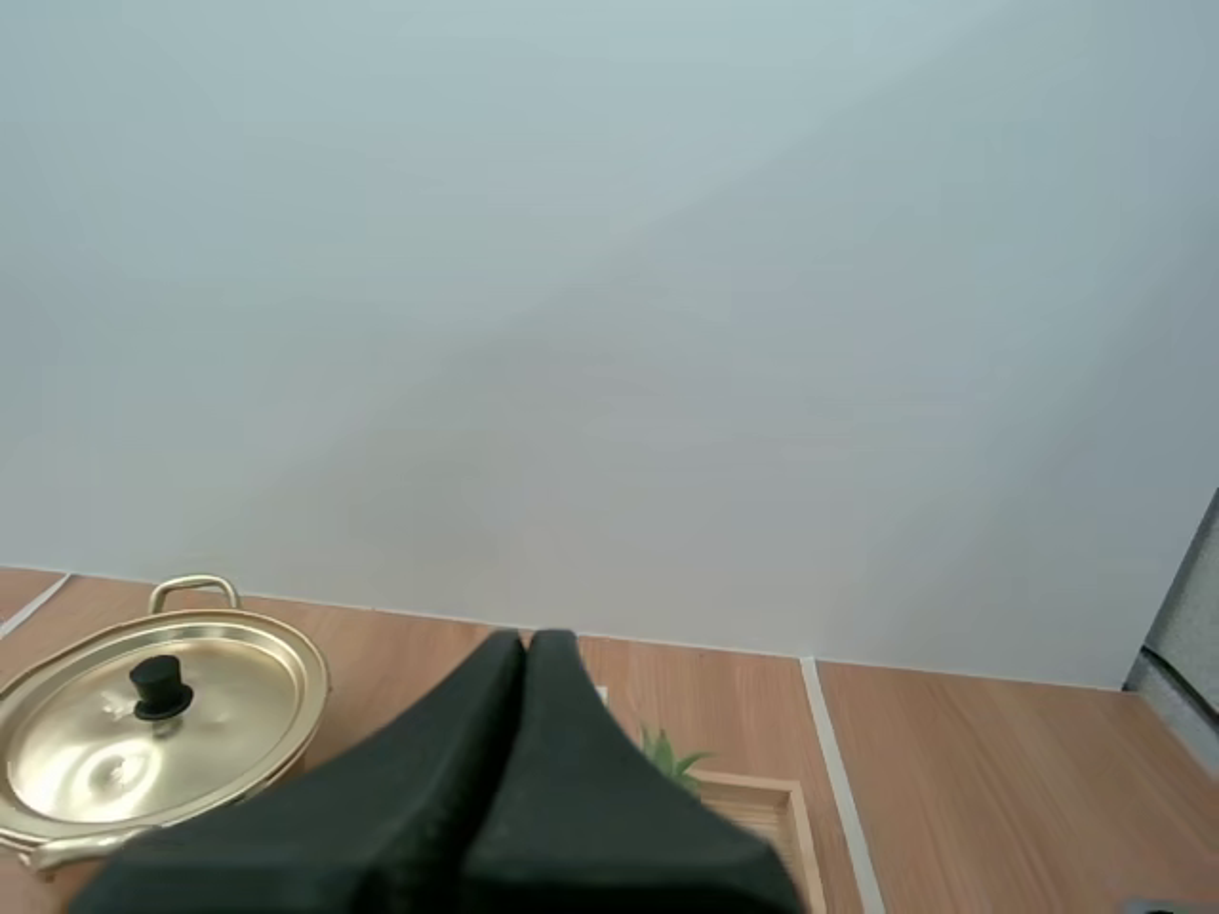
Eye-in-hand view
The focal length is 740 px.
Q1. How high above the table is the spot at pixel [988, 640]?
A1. 1.4 inches.

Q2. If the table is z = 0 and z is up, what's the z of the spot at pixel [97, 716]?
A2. 2.9 inches.

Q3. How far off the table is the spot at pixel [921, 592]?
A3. 2.8 inches.

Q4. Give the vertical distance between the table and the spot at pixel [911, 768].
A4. 0.0 inches.

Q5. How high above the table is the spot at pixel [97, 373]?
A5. 7.2 inches.

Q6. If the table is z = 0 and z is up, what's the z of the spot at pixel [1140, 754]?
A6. 0.0 inches.

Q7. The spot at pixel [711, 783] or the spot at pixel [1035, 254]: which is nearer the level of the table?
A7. The spot at pixel [711, 783].

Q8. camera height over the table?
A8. 14.9 inches.

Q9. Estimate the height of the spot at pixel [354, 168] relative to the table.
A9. 13.4 inches.

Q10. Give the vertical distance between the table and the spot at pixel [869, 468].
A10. 6.8 inches.

